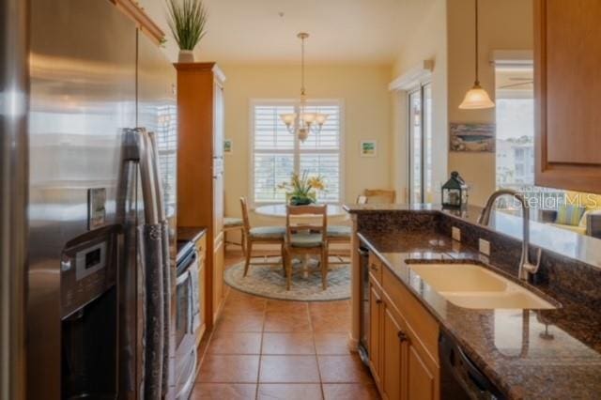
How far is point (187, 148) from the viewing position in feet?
10.9

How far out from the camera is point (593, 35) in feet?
3.31

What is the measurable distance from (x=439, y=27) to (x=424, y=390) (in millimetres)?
3995

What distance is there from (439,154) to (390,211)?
1.82m

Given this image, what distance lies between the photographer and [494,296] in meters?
1.82

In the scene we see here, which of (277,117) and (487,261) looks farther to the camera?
(277,117)

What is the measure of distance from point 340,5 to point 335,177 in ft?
8.86

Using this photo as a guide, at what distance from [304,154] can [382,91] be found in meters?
1.56

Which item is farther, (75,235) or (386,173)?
(386,173)

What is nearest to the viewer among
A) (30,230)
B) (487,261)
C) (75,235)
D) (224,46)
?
(30,230)

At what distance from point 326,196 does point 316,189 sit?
2.43ft

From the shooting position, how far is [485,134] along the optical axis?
4.30 metres

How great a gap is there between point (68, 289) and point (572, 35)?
1351 mm

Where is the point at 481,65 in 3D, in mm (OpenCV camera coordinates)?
(1813, -1351, 4258)

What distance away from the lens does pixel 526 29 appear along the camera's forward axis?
4258 millimetres

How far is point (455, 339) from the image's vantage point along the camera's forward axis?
1.20 metres

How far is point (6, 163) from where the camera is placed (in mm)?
684

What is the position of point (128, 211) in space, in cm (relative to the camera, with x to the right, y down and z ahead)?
(-45, 3, 110)

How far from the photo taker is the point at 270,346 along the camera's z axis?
10.7ft

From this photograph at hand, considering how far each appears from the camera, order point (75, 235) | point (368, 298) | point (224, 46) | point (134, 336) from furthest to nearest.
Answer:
point (224, 46)
point (368, 298)
point (134, 336)
point (75, 235)

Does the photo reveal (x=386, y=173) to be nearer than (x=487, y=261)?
No

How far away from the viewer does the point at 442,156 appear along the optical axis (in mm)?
4457

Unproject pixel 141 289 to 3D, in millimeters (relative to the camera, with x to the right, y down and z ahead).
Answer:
(-420, 237, 1120)
